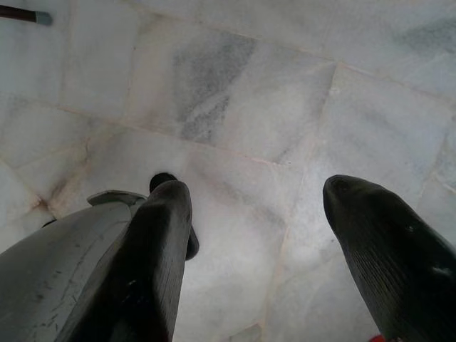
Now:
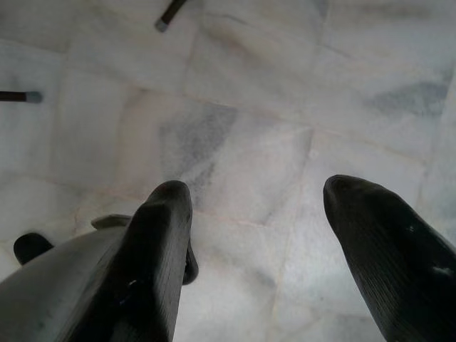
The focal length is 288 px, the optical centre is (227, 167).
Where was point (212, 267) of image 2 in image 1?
[222, 203]
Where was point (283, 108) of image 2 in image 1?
[305, 41]
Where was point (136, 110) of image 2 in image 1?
[149, 37]
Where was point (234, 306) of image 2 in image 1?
[242, 242]
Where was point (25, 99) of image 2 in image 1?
[35, 19]
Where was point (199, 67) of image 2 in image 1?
out of view
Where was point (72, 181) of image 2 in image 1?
[83, 109]
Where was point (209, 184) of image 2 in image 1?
[223, 118]
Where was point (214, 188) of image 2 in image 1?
[228, 123]
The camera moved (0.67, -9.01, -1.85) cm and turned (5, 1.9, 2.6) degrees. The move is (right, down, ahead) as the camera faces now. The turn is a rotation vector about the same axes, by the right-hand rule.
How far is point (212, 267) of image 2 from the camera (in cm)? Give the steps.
Match in image 1: (222, 203)
Lens distortion: small
With the camera's turn undone = (222, 203) rotated by (-5, -1.9, -2.6) degrees = (215, 229)
Parallax in y = 229 − 267 = -38 px
Pixels from centre = 229 − 167 = 62 px
Depth = (focal length × move down − pixels from centre × move ahead) ÷ parallax = (288 × (-9.01) − 62 × (-1.85)) ÷ (-38) = (-2594.88 − (-114.7)) ÷ (-38) = -2480.18 ÷ (-38) = 65.3 cm
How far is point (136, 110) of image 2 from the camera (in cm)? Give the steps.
Match in image 1: (149, 37)
Lens distortion: small
With the camera's turn undone = (149, 37) rotated by (-5, -1.9, -2.6) degrees = (136, 69)
Parallax in y = 69 − 110 = -41 px
Pixels from centre = 69 − 167 = -98 px
Depth = (focal length × move down − pixels from centre × move ahead) ÷ parallax = (288 × (-9.01) − (-98) × (-1.85)) ÷ (-41) = (-2594.88 − 181.3) ÷ (-41) = -2776.18 ÷ (-41) = 67.7 cm
